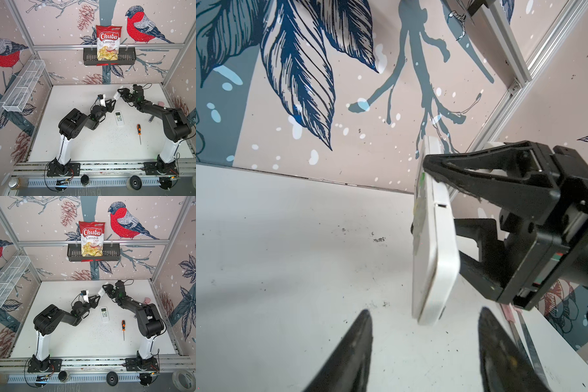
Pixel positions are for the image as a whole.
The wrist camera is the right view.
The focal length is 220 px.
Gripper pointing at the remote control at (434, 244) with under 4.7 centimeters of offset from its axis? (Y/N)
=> Y
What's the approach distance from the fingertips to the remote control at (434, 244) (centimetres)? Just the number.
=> 2.1
